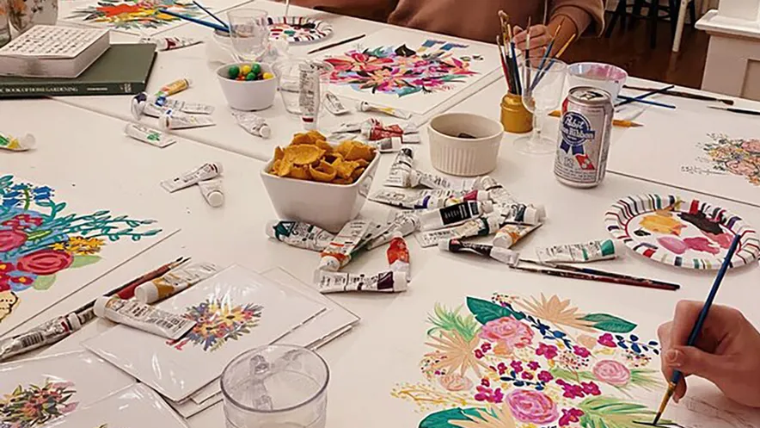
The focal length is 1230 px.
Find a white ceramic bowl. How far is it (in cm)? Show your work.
Location: (318, 198)
Endpoints: (269, 198), (366, 198)
Span in the image = 366 - 269 = 97 px
Real span: about 10.1 cm
Depth = focal length * real span / span in the image = 1230 * 10.1 / 97 = 128.1 cm
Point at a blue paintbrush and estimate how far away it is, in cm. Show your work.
Location: (699, 323)
Endpoints: (654, 423), (738, 235)
Span in the image = sqrt((738 - 654)^2 + (423 - 235)^2) = 206 px
Real span: about 17.8 cm
Depth = focal length * real span / span in the image = 1230 * 17.8 / 206 = 106.3 cm
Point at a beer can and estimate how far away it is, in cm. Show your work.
Location: (584, 137)
Endpoints: (577, 187), (591, 87)
Span in the image = sqrt((591 - 577)^2 + (187 - 87)^2) = 101 px
Real span: about 11.3 cm
Depth = focal length * real span / span in the image = 1230 * 11.3 / 101 = 137.6 cm
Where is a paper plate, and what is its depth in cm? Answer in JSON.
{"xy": [681, 231], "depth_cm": 133.1}
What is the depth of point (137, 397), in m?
1.06
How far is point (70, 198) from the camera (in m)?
1.35
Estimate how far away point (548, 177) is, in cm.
144.1
